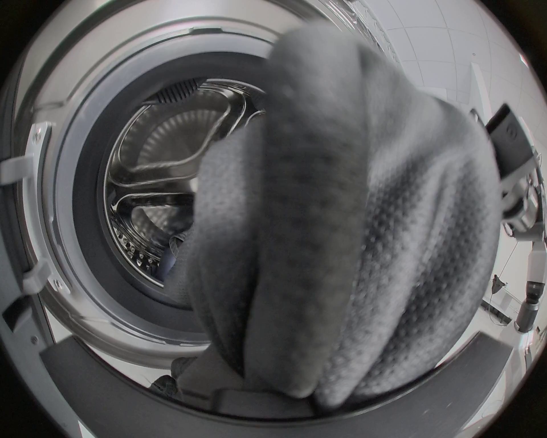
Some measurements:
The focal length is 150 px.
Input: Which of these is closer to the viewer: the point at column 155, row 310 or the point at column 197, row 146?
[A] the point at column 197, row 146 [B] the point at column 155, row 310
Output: B
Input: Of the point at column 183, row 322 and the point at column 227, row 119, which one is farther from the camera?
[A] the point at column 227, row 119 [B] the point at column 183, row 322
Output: A
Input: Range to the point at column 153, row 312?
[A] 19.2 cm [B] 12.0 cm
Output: B
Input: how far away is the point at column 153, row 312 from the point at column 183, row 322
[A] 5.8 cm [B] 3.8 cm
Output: B
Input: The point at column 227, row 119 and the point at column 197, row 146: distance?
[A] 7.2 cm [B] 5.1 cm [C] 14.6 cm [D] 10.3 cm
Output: D
